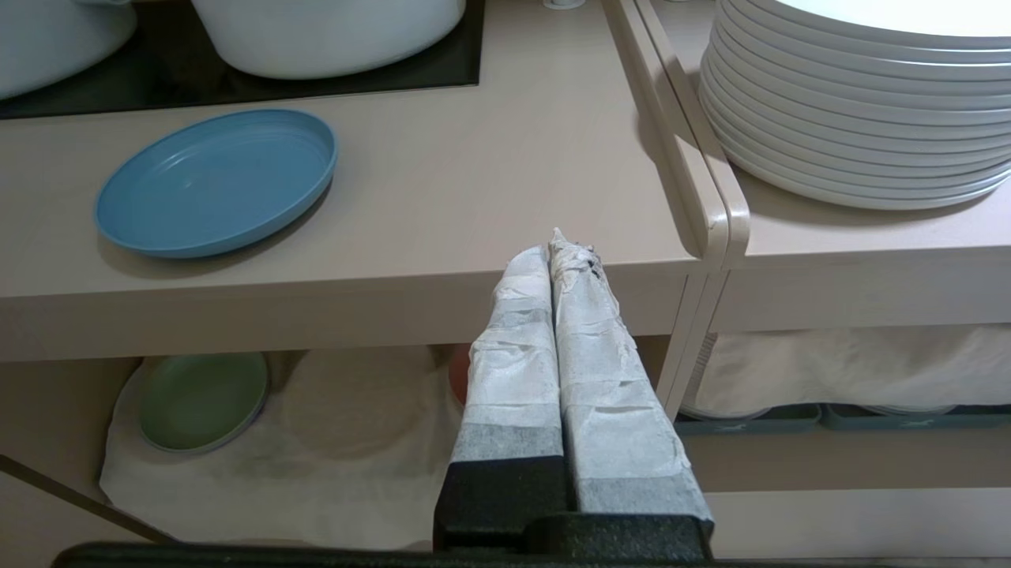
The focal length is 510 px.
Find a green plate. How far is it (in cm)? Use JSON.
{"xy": [201, 401], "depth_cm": 79.6}
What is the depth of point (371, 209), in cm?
40.6
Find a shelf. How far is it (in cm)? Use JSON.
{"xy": [379, 505], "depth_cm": 74.0}
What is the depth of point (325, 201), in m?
0.42
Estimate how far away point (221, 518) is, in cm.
77.1
